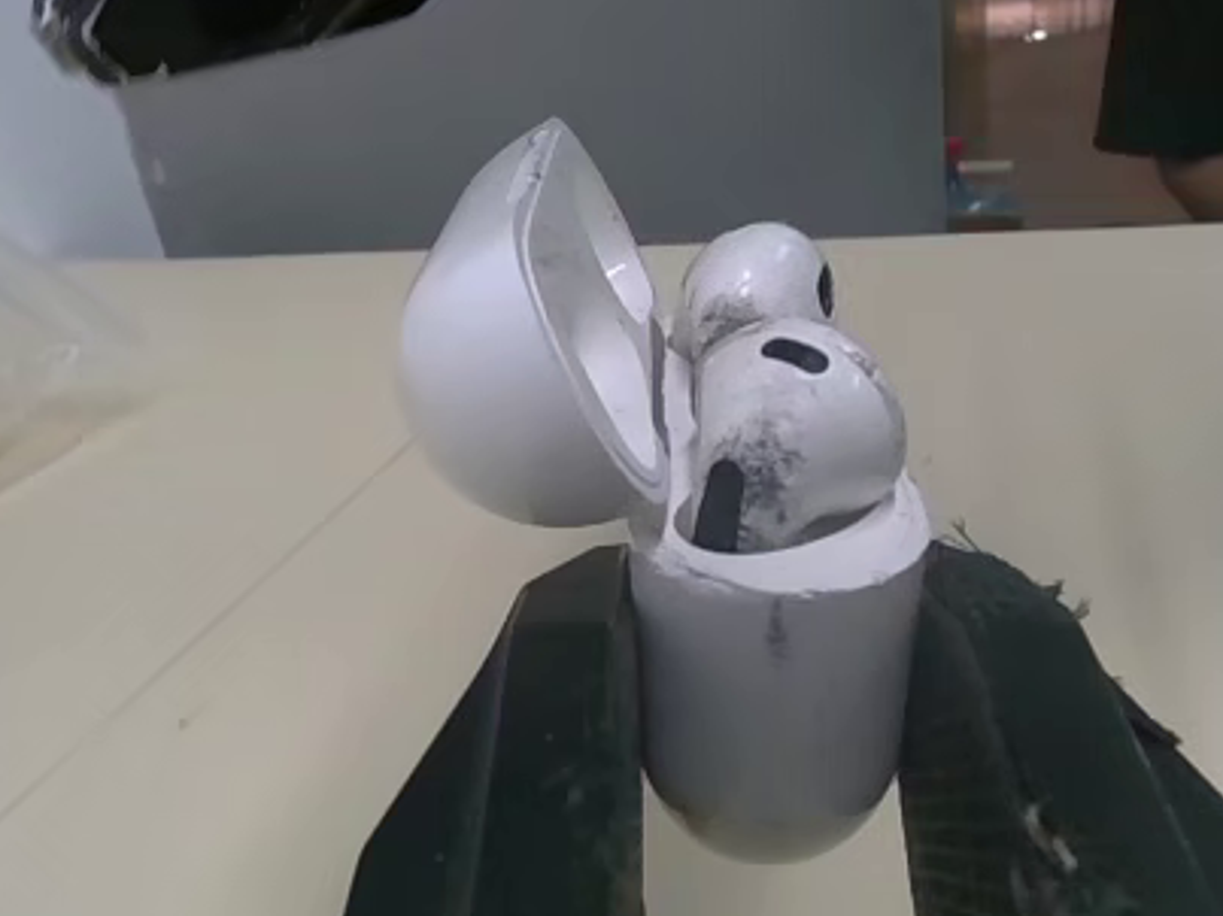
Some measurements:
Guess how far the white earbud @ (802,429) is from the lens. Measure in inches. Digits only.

3.0

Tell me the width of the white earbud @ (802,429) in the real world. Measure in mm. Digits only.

13

